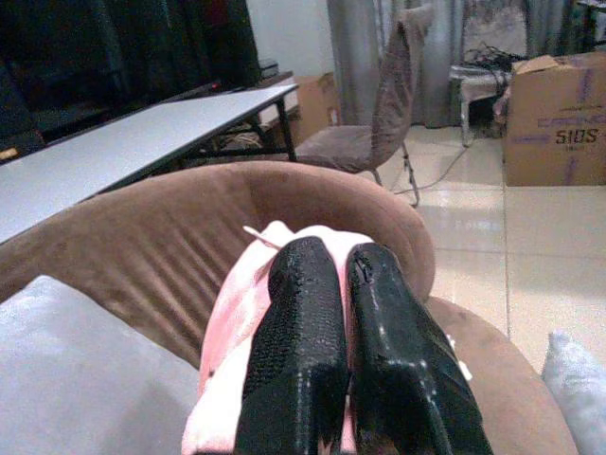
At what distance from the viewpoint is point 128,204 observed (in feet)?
2.144

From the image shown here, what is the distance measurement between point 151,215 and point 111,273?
11.9 centimetres

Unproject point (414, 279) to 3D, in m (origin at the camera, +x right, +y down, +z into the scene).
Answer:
(0.202, 0.097, 0.725)

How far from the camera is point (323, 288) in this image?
0.236ft

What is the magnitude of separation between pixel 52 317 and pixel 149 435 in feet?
0.553

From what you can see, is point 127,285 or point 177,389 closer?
point 177,389

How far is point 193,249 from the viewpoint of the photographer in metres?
0.664

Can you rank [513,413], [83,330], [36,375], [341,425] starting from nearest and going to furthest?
[341,425]
[36,375]
[83,330]
[513,413]

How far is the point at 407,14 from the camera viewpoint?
118.6 centimetres

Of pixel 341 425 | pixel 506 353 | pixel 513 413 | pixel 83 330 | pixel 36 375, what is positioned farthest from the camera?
pixel 506 353

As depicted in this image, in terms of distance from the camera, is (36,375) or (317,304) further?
(36,375)

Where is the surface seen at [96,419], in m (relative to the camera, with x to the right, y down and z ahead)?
(-0.191, 0.174, 0.351)

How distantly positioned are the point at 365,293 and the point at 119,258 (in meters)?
0.608

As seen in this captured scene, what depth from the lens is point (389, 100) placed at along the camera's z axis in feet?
4.416

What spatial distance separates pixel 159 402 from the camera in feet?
1.289

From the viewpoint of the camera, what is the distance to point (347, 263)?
8.6 cm

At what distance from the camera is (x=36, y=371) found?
0.357 m

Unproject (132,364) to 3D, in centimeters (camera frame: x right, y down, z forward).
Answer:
(-19.0, 15.0, 42.2)

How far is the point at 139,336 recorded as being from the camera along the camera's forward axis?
1.576 feet

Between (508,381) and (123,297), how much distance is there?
59.1 cm

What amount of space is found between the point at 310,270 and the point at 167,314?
592 millimetres

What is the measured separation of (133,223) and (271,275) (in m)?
0.617

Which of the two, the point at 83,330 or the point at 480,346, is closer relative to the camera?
the point at 83,330
